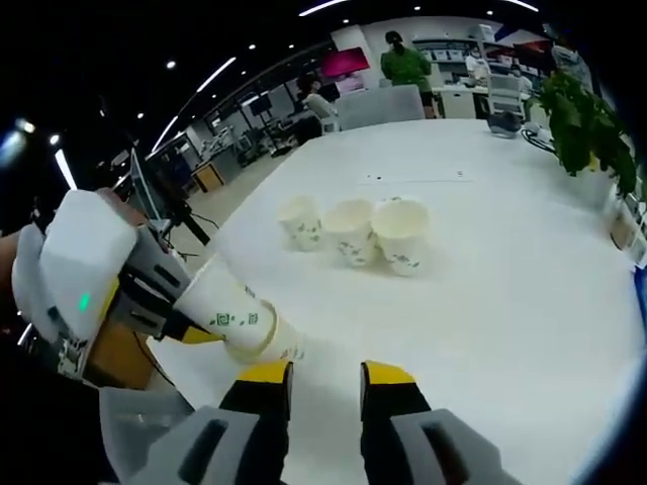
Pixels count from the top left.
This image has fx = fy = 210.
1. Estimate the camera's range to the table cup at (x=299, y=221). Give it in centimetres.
34 cm
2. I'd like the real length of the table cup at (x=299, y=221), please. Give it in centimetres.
10 cm
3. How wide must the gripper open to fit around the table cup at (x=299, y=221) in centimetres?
6 cm
